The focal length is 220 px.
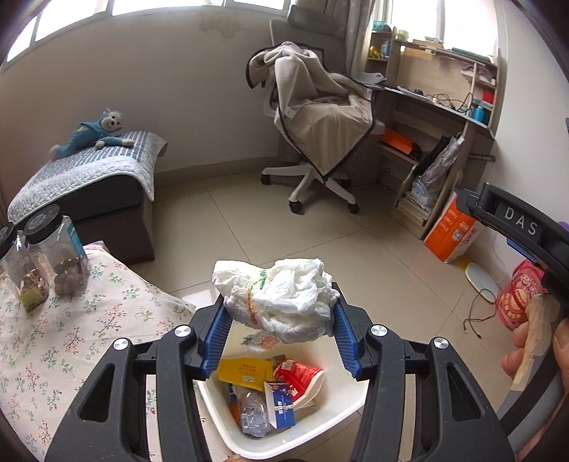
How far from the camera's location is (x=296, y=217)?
1021 mm

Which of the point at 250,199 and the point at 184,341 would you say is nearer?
the point at 184,341

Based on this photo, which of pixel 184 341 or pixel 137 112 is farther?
pixel 137 112

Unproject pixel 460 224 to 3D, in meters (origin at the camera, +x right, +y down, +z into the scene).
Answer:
(0.845, -0.050, 0.773)

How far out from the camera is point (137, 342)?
25.0 centimetres

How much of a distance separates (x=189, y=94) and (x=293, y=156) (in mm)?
758

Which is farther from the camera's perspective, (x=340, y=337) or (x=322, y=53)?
(x=322, y=53)

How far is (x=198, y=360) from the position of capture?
64 mm

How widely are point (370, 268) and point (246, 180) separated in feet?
2.793

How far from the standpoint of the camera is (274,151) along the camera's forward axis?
138.6 centimetres

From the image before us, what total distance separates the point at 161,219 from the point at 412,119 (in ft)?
5.075

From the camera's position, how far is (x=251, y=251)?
0.813 m

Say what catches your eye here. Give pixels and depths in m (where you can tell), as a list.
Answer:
- crumpled white plastic bag (280, 298): 0.093 m
- floral cloth (64, 341)
- blanket-draped office chair (320, 117): 0.716 m
- white trash bin (341, 408)
- yellow packet (245, 370): 0.370 m
- blue plush monkey (95, 131)

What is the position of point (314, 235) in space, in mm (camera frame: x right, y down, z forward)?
(144, 0, 931)

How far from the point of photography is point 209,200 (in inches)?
41.43

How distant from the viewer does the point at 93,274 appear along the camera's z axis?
1.038 feet

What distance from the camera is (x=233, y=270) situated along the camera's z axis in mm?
106

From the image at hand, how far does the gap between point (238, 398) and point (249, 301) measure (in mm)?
402
